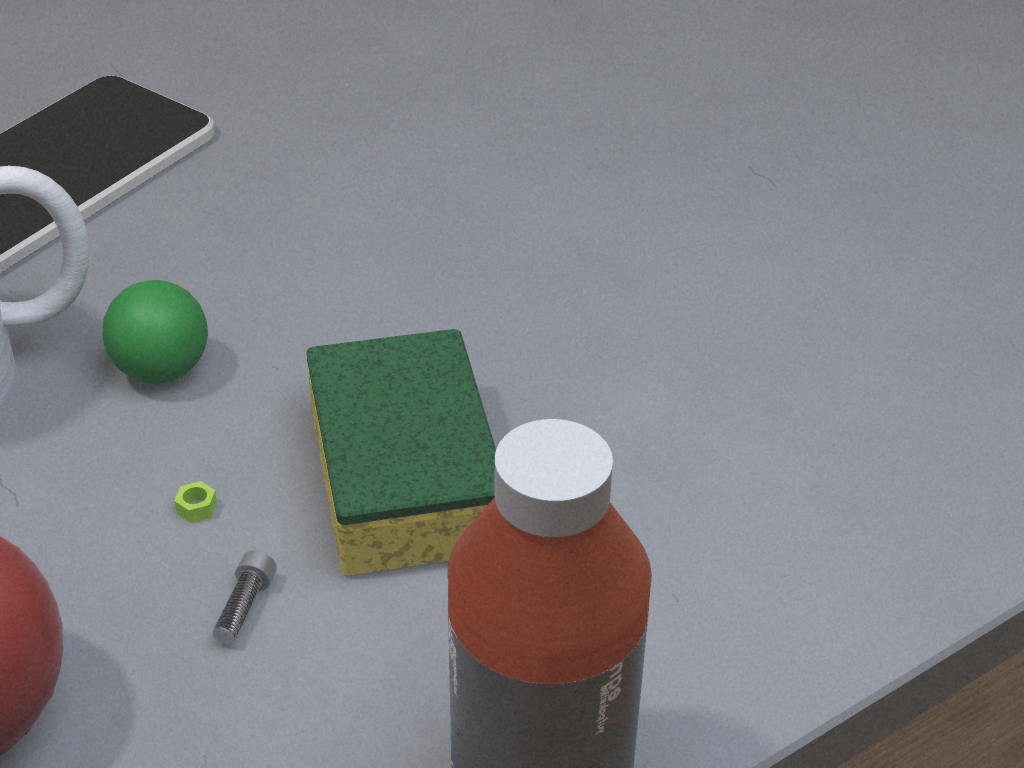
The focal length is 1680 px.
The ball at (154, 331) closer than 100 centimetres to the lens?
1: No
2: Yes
2
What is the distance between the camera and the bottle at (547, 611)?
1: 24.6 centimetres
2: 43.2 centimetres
2
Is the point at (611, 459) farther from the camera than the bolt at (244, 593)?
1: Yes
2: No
2
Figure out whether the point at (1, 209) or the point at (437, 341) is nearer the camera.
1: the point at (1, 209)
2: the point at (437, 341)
2
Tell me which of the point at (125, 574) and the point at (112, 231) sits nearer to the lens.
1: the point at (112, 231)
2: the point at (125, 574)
2
